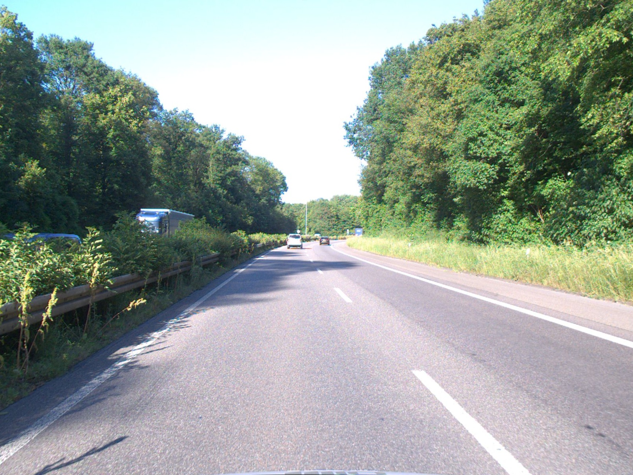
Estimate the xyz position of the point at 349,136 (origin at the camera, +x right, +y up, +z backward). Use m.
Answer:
(3.95, 11.74, -77.86)

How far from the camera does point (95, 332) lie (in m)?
9.30

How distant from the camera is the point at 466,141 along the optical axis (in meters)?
31.8

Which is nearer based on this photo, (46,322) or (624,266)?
(46,322)

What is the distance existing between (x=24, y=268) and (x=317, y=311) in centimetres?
668

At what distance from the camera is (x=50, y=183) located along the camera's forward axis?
5071 cm

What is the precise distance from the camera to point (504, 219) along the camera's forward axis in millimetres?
34779

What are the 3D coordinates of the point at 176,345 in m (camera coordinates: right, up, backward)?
(-1.97, -1.45, -8.95)

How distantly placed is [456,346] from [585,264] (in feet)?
36.5

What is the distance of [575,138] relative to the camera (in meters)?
26.9

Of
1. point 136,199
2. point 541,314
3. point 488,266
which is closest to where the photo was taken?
point 541,314

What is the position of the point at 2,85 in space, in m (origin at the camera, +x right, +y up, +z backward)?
(-26.37, 12.13, -52.96)

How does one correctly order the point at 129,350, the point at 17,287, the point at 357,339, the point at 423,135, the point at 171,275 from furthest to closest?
the point at 423,135 > the point at 171,275 > the point at 357,339 > the point at 129,350 > the point at 17,287

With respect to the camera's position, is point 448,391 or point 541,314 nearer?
point 448,391

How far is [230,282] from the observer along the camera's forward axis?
833 inches

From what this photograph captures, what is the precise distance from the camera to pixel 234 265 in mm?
30893

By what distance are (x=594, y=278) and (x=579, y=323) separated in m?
6.38

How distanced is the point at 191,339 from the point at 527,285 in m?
15.0

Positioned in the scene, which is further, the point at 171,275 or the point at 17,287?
the point at 171,275

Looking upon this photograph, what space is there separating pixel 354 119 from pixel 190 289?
6283 cm

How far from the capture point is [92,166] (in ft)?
238

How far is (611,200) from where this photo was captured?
2335 cm

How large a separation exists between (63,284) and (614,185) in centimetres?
2111
